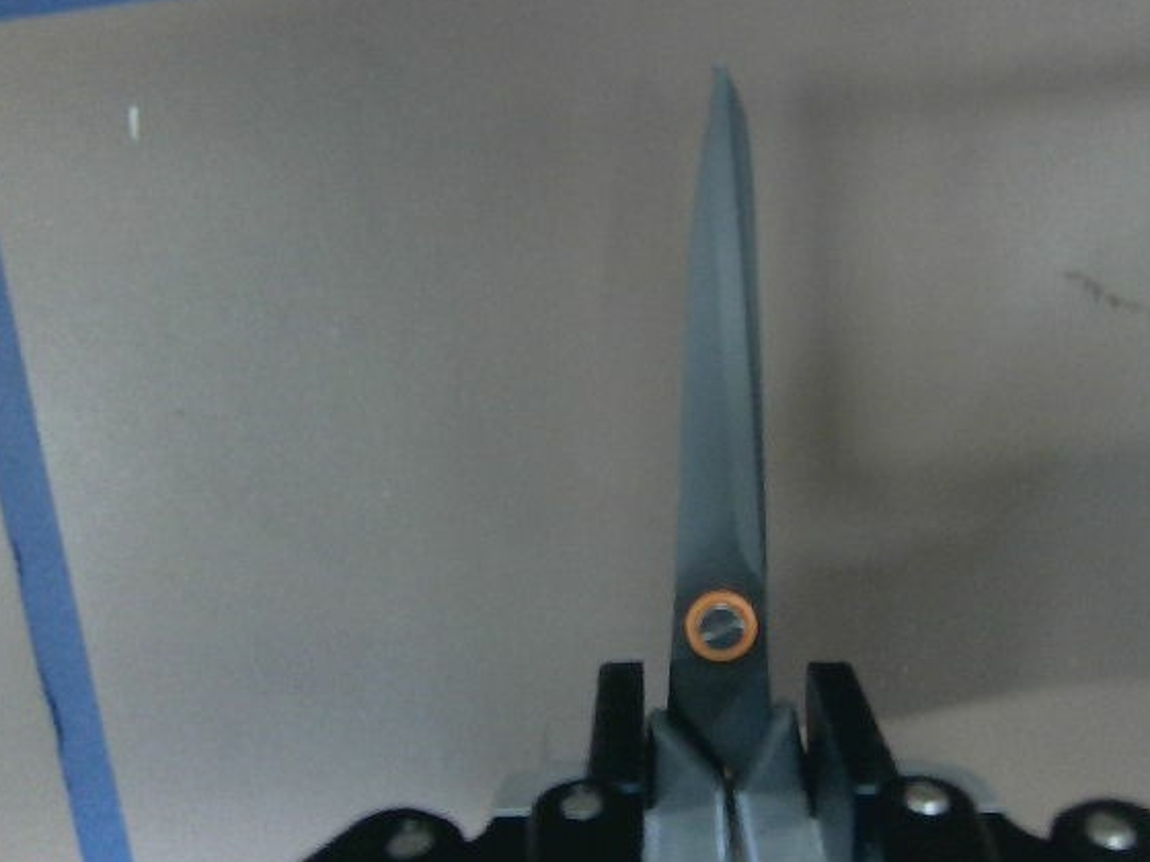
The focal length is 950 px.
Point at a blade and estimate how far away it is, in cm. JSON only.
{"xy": [719, 698], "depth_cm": 14.3}
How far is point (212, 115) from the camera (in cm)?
15.9
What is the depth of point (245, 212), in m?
0.16
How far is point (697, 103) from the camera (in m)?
0.15
